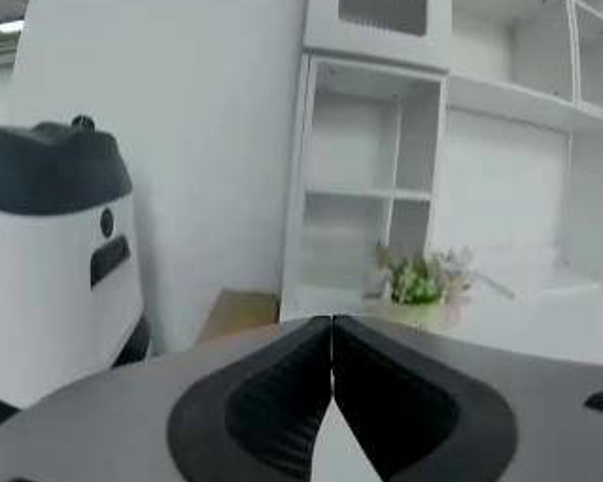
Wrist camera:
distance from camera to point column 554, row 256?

Relative to the camera, point column 554, row 256 sits at a depth of 82.7 cm.

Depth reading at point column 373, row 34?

Measured from the camera, point column 373, row 34 is 42.5 cm away.

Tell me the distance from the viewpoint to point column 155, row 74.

Along the camera's viewing axis, point column 155, row 74 is 66.0 cm out.

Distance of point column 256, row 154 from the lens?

Point column 256, row 154 has a depth from the camera of 72.5 cm.

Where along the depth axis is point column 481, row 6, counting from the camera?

Point column 481, row 6 is at a depth of 55.4 cm.

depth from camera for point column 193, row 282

From the viewpoint of this photo, point column 193, row 282 is 82.6 cm away.

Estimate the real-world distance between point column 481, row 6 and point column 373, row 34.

distance from point column 481, row 6 to point column 373, row 34 is roughly 50.3 cm

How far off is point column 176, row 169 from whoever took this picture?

Point column 176, row 169 is at a depth of 73.6 cm.

